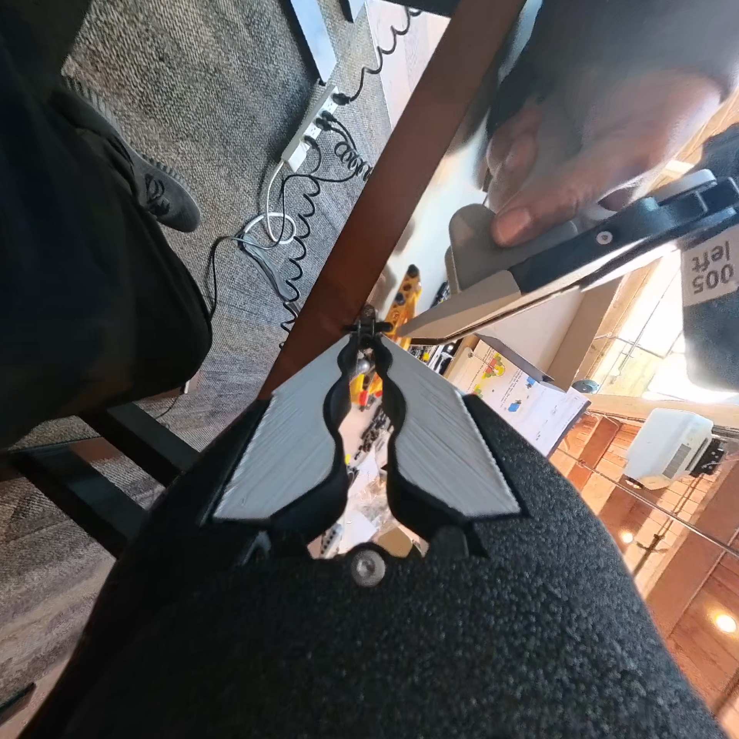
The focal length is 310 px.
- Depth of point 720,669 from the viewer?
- Approx. 2261 mm.
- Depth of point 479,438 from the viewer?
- Approx. 82 mm.
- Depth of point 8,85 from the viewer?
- Approx. 107 mm.
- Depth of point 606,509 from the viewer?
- Approx. 4022 mm.
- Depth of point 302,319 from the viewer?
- Approx. 173 mm.
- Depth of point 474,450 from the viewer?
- Approx. 79 mm.
